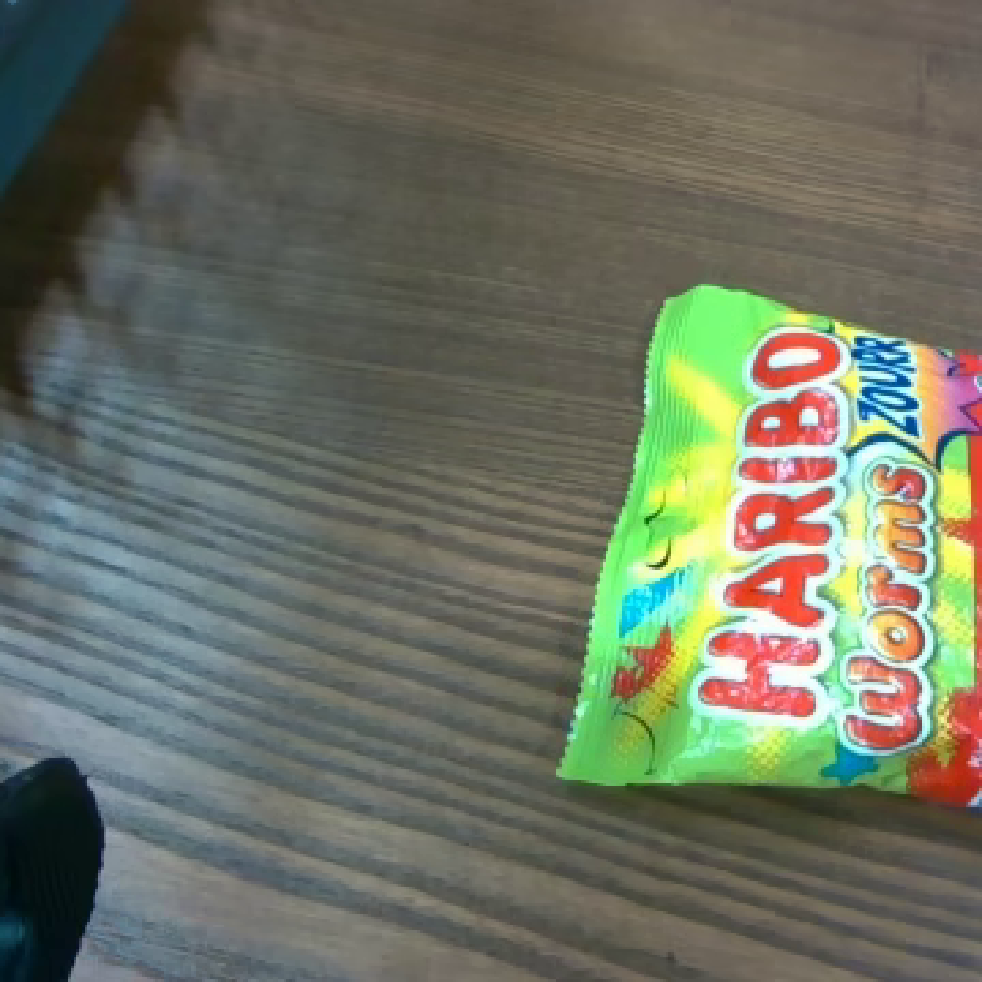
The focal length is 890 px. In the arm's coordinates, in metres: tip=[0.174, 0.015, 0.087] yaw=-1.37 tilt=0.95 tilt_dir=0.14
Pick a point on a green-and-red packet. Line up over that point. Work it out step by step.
Green-and-red packet: pixel (966, 563)
Going straight down, the gripper lands at: (512, 881)
Gap right in the image ≈ 0.092 m
Gap up in the image ≈ 0.059 m
Image right, in the arm's axes = (cos(yaw), sin(yaw)) = (cos(-1.37), sin(-1.37)) = (0.199, -0.980)
Image up, in the arm's axes = (-sin(yaw), cos(yaw)) = (0.980, 0.199)
Move = gap right × image right + gap up × image up = 0.092 × (0.199, -0.980) + 0.059 × (0.980, 0.199) = (0.076, -0.078) m
Target = tip + move = (0.174, 0.015) + (0.076, -0.078) = (0.250, -0.063) m
Distance to move = √(0.076² + (-0.078)²) = 0.109 m
Lined up already (within 0.02 m)? 0.109 ≥ 0.02, so no
